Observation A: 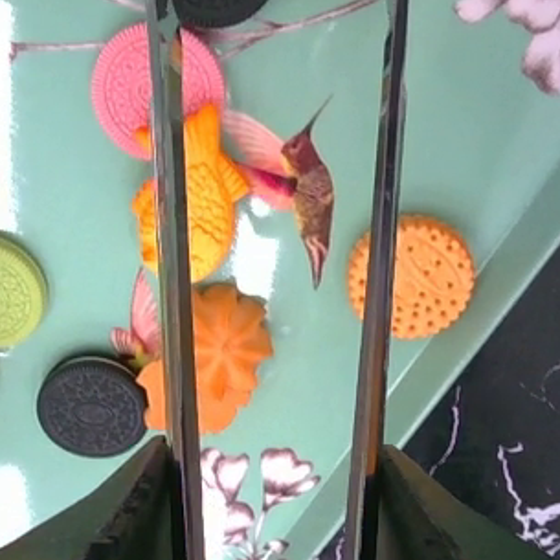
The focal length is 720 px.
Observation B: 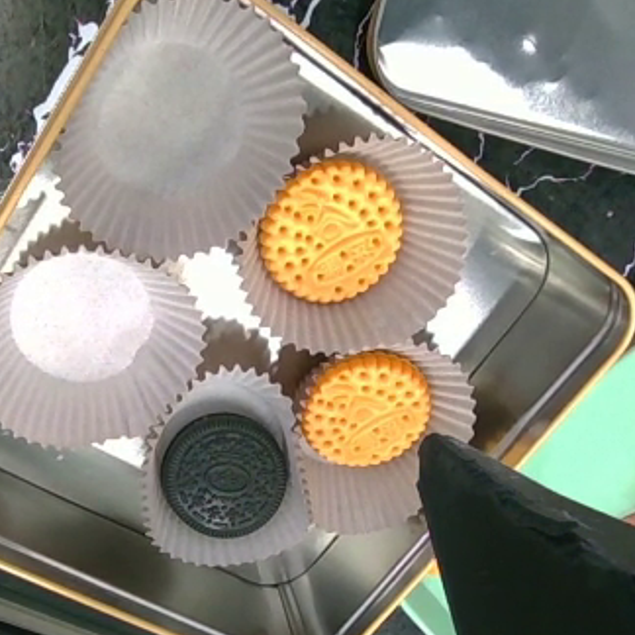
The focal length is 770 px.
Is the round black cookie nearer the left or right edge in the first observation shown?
left

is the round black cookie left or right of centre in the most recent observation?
left

